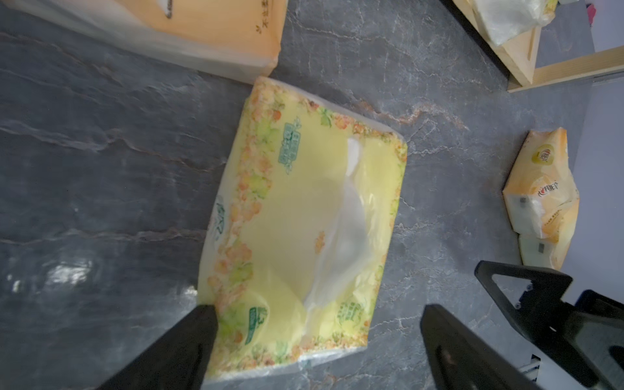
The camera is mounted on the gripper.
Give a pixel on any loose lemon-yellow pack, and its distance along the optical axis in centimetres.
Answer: (x=304, y=202), 9.9 centimeters
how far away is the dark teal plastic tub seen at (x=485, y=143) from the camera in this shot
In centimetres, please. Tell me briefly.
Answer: I don't see any dark teal plastic tub in this image.
